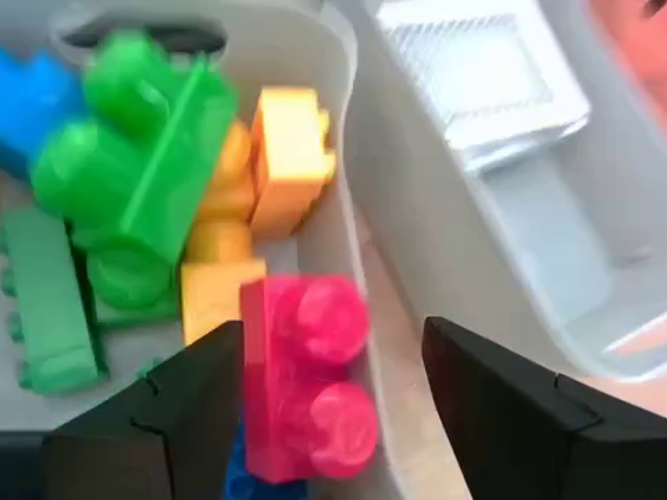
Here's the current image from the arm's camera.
> Hey, is the red block within 5 cm of your fingertips right now? Write 1 for yes and 0 for no.
1
